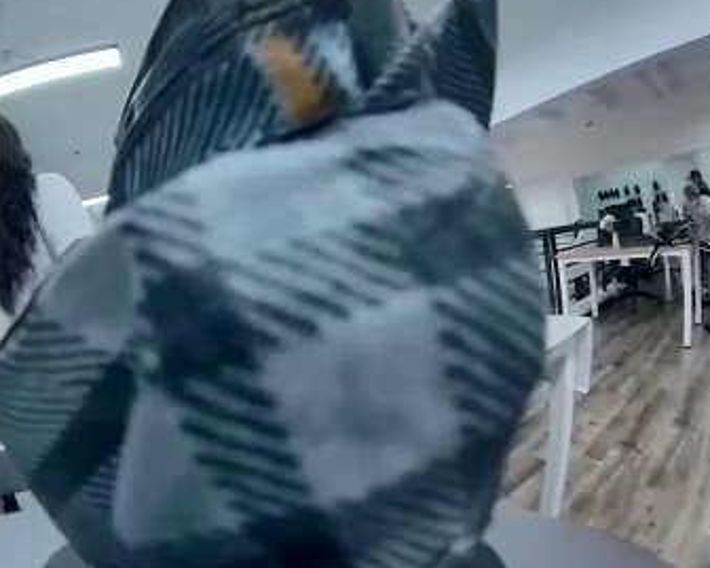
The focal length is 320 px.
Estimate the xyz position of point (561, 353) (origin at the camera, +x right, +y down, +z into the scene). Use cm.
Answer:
(56.2, 17.5, 82.0)

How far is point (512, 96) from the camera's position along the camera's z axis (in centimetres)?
347.4

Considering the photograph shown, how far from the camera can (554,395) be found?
0.966m

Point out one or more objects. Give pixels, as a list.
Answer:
- folded grey plaid umbrella (292, 294)

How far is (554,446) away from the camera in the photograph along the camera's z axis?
0.968 metres

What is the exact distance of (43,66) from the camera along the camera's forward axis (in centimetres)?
143.1

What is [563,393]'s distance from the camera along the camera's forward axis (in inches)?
37.22

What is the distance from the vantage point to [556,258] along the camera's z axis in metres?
3.691

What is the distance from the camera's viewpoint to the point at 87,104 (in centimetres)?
307.0

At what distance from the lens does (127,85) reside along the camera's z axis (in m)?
3.149
